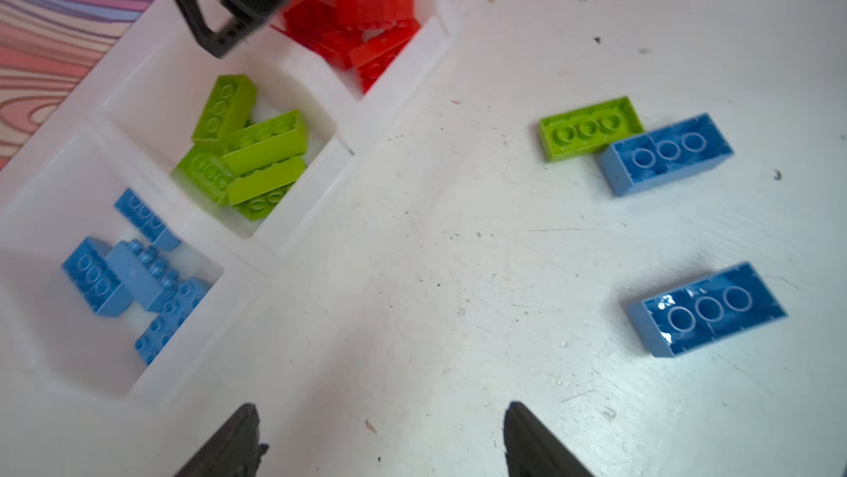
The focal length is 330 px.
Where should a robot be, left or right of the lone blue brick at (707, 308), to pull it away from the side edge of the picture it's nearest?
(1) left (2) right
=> 1
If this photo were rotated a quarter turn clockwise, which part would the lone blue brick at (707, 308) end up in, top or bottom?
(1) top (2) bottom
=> 2
